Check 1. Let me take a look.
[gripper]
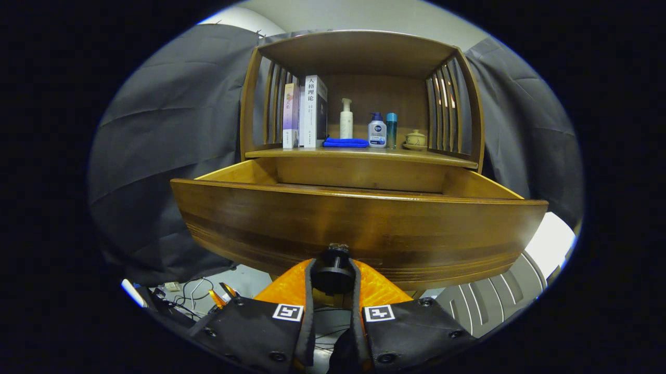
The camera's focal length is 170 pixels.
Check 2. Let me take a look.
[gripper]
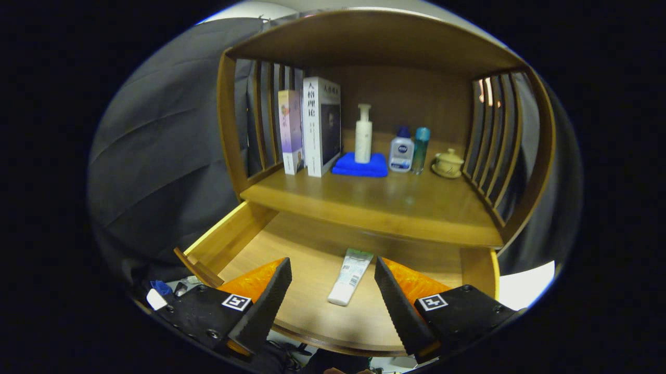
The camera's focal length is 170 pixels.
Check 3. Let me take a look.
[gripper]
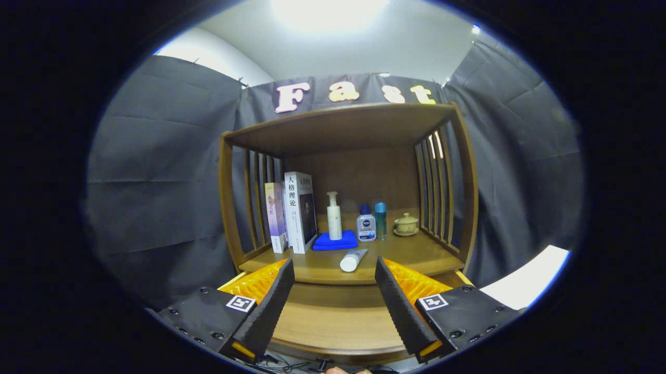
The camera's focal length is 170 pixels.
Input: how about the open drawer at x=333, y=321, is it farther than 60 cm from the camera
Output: no
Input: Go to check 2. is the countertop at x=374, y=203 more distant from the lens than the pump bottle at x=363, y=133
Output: no
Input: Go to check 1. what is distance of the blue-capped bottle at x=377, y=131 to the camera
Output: about 50.6 cm
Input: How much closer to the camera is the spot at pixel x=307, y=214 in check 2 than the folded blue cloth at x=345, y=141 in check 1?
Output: 21.1 cm
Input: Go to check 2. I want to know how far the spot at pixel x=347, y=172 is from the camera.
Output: about 40.5 cm
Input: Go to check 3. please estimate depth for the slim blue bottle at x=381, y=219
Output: about 52.6 cm
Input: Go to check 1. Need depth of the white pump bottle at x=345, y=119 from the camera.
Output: about 51.4 cm
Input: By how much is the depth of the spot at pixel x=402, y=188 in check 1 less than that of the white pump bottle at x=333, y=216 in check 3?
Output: 10.5 cm
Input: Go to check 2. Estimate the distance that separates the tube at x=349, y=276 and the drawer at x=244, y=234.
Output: about 24.9 cm
